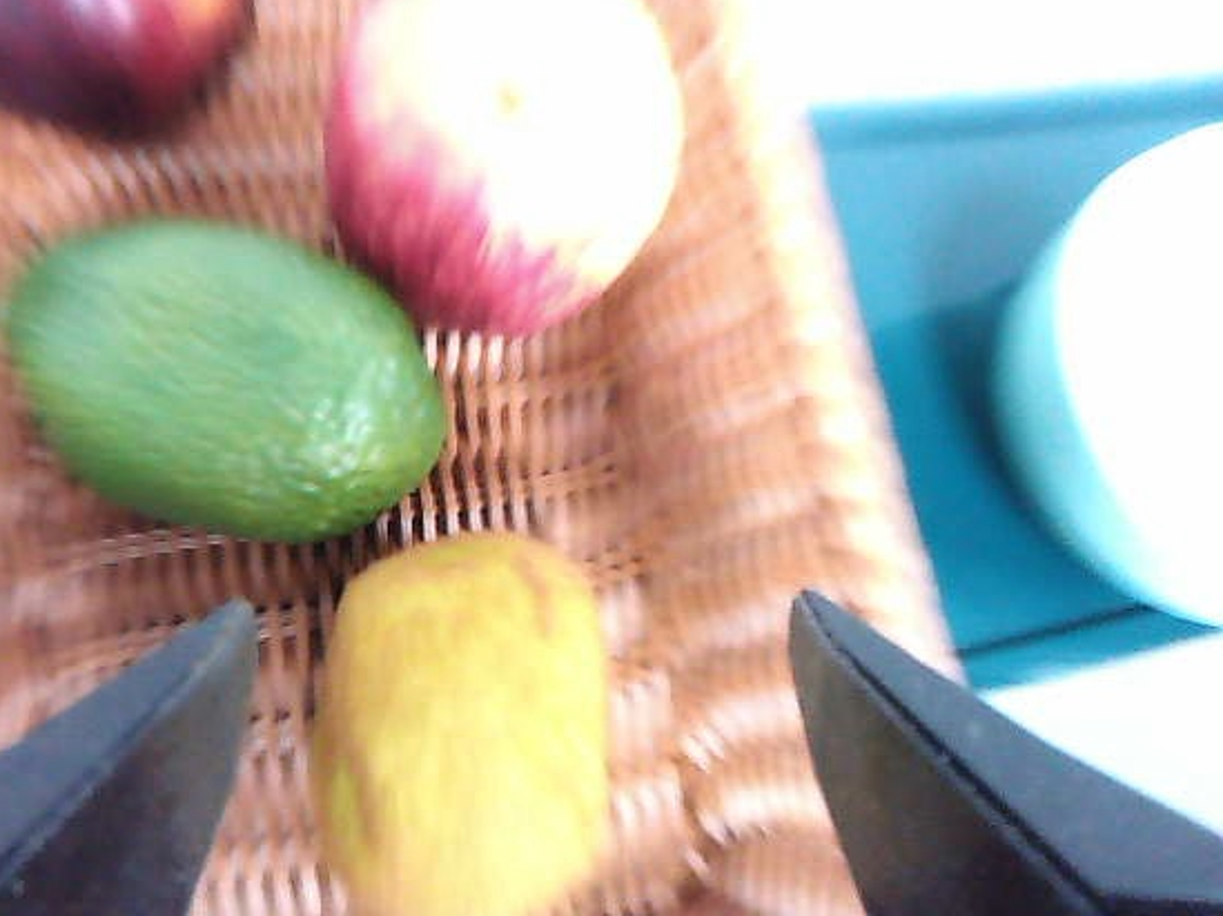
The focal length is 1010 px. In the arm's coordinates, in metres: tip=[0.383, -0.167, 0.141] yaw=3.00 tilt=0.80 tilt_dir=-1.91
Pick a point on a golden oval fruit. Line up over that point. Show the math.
Golden oval fruit: at (460, 718)
Where the gripper would land: (473, 685)
Offset right in the image ≈ -0.001 m
Offset up in the image ≈ -0.004 m
Image right, in the arm's axes = (cos(yaw), sin(yaw)) = (cos(3.00), sin(3.00)) = (-0.990, 0.141)
Image up, in the arm's axes = (-sin(yaw), cos(yaw)) = (-0.141, -0.990)
Move = offset right * image right + offset up * image up = -0.001 * (-0.990, 0.141) + (-0.004) * (-0.141, -0.990) = (0.002, 0.004) m
Target = tip + move = (0.383, -0.167) + (0.002, 0.004) = (0.385, -0.163) m
Length of the move = sqrt(0.002^2 + 0.004^2) = 0.004 m
Lined up before the move (within 0.02 m)? 0.004 < 0.02, so yes
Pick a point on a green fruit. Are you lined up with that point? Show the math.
Green fruit: at (223, 384)
Where the gripper would land: (473, 685)
Offset right in the image ≈ -0.046 m
Offset up in the image ≈ 0.050 m
Image right, in the arm's axes = (cos(yaw), sin(yaw)) = (cos(3.00), sin(3.00)) = (-0.990, 0.141)
Image up, in the arm's axes = (-sin(yaw), cos(yaw)) = (-0.141, -0.990)
Move = offset right * image right + offset up * image up = -0.046 * (-0.990, 0.141) + 0.050 * (-0.141, -0.990) = (0.038, -0.056) m
Target = tip + move = (0.383, -0.167) + (0.038, -0.056) = (0.421, -0.223) m
Length of the move = sqrt(0.038^2 + (-0.056)^2) = 0.068 m
Lined up (within 0.02 m)? 0.068 >= 0.02, so no
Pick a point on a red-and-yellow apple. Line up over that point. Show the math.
Red-and-yellow apple: at (500, 139)
Where the gripper would land: (473, 685)
Offset right in the image ≈ 0.000 m
Offset up in the image ≈ 0.092 m
Image right, in the arm's axes = (cos(yaw), sin(yaw)) = (cos(3.00), sin(3.00)) = (-0.990, 0.141)
Image up, in the arm's axes = (-sin(yaw), cos(yaw)) = (-0.141, -0.990)
Move = offset right * image right + offset up * image up = 0.000 * (-0.990, 0.141) + 0.092 * (-0.141, -0.990) = (-0.013, -0.091) m
Target = tip + move = (0.383, -0.167) + (-0.013, -0.091) = (0.370, -0.258) m
Length of the move = sqrt((-0.013)^2 + (-0.091)^2) = 0.092 m
Lined up before the move (within 0.02 m)? 0.092 >= 0.02, so no
